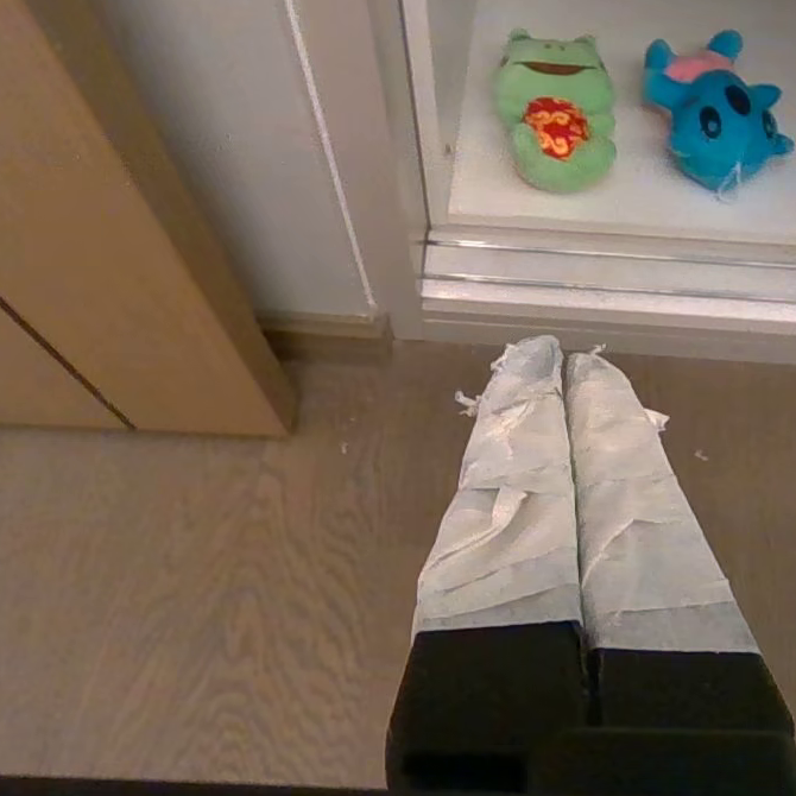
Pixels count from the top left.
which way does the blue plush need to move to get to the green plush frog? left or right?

left

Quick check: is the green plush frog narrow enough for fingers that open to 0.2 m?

yes

